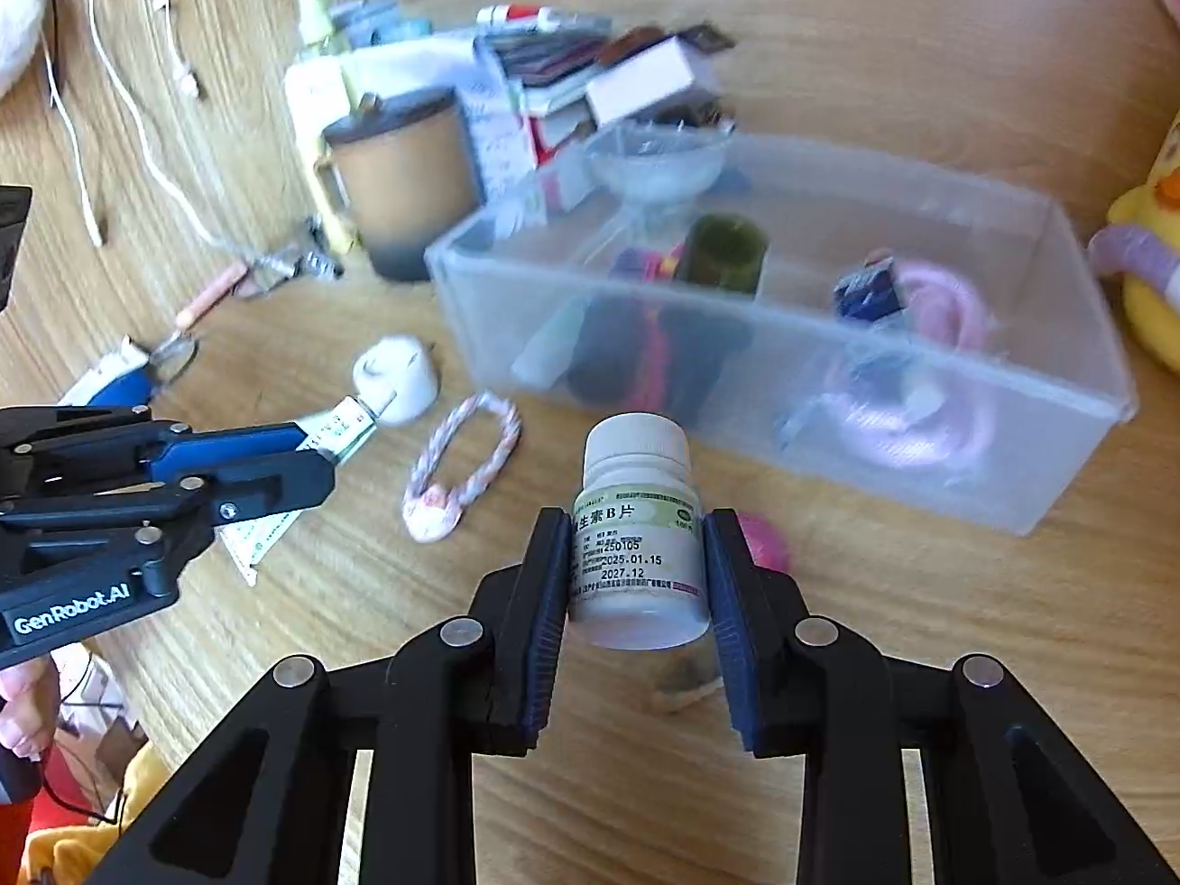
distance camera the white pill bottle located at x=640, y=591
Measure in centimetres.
Around 9.9 centimetres.

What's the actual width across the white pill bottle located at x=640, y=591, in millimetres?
About 26 millimetres.

